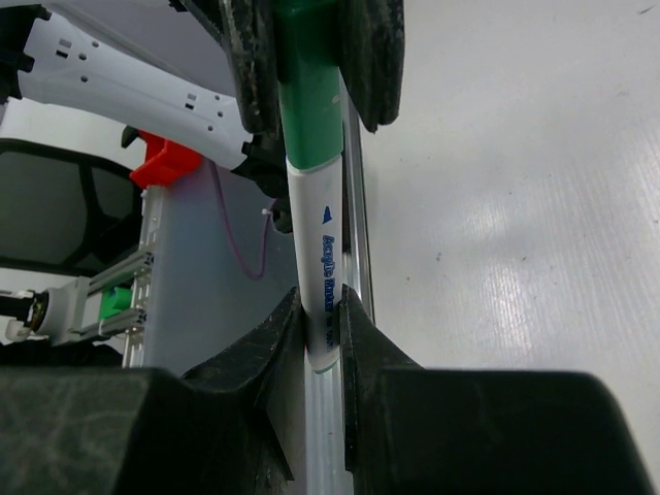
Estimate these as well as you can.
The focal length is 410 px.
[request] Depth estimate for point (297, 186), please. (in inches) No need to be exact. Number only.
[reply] 3
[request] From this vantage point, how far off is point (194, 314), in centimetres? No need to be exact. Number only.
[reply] 68
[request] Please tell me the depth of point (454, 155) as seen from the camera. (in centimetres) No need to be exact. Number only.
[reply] 44
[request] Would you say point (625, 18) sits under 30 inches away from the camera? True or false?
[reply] true
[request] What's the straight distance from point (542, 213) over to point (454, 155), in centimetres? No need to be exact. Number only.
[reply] 12
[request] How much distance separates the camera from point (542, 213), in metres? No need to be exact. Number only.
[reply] 0.36
